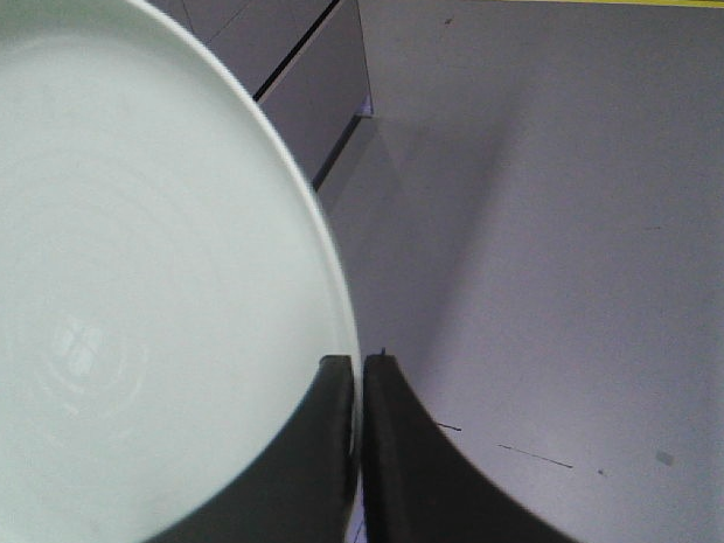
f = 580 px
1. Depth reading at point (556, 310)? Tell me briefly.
144.5 cm, roughly.
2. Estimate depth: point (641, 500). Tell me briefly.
It's about 113.8 cm away.
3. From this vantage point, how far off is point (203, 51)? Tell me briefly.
13.5 cm, roughly.
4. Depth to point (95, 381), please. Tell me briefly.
16.9 cm from the camera.
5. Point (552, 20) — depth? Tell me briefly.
234.8 cm from the camera.
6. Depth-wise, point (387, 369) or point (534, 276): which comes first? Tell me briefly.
Pretty sure it's point (387, 369).
